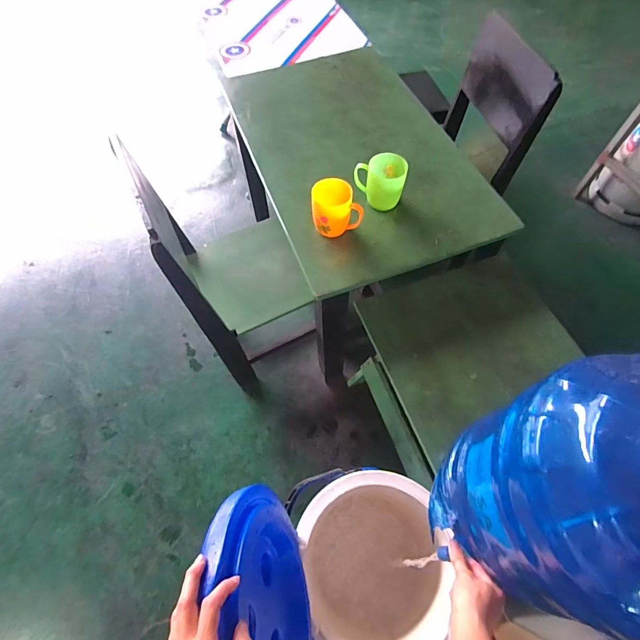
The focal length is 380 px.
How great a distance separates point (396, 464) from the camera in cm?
111.8

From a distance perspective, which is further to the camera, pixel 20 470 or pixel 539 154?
pixel 539 154

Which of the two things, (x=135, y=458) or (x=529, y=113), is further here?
(x=135, y=458)

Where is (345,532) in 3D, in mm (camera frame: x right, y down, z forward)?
(60, 495, 893)

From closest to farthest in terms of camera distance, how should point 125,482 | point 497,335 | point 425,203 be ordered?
point 497,335 → point 425,203 → point 125,482

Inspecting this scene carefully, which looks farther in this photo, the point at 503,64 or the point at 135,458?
the point at 135,458

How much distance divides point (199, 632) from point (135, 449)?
96.1cm

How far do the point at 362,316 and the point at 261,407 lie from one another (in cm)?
59.2

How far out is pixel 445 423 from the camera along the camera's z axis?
712mm

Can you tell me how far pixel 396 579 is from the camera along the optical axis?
874mm

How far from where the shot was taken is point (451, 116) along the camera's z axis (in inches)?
46.79

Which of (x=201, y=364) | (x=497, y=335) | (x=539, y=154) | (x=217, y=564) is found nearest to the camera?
(x=217, y=564)

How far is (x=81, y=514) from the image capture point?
1.105 metres

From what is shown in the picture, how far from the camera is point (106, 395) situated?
1.272 m

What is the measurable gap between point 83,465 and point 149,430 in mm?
197

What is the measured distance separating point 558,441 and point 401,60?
8.638 ft

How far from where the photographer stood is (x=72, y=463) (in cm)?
116.2

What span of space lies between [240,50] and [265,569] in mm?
1435

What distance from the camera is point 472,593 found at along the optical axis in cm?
47.0

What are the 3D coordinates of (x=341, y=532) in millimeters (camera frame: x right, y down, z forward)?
(50, 490, 885)

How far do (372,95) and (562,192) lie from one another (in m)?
1.239

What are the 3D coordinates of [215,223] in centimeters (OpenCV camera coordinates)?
(-44.9, -41.6, 161.5)

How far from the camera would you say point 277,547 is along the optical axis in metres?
0.595
